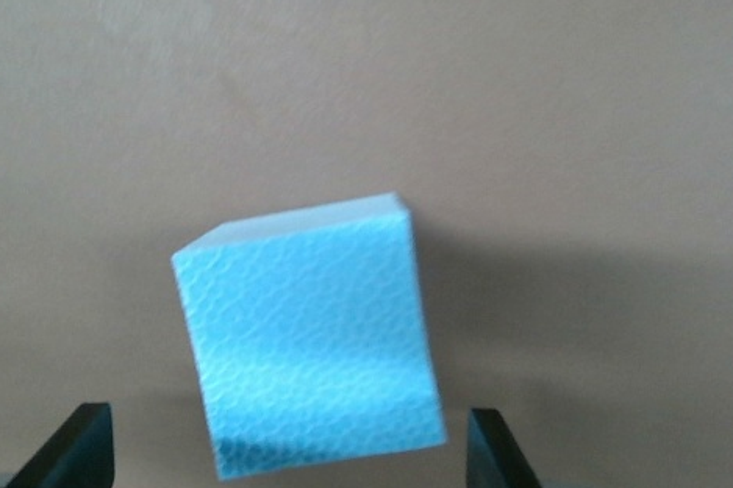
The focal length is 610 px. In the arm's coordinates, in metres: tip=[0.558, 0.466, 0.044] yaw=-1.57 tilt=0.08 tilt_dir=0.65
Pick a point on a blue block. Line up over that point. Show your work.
Blue block: at (308, 338)
Spot straight below the gripper: (295, 419)
Offset right in the picture ≈ 0.005 m
Offset up in the picture ≈ 0.027 m
Picture right, in the arm's axes = (cos(yaw), sin(yaw)) = (cos(-1.57), sin(-1.57)) = (0.001, -1.000)
Picture up, in the arm's axes = (-sin(yaw), cos(yaw)) = (1.000, 0.001)
Move = offset right × picture right + offset up × picture up = 0.005 × (0.001, -1.000) + 0.027 × (1.000, 0.001) = (0.027, -0.005) m
Goal = tip + move = (0.558, 0.466) + (0.027, -0.005) = (0.585, 0.461) m
Length of the move = √(0.027² + (-0.005)²) = 0.027 m
Lined up already (within 0.02 m)? 0.027 ≥ 0.02, so no
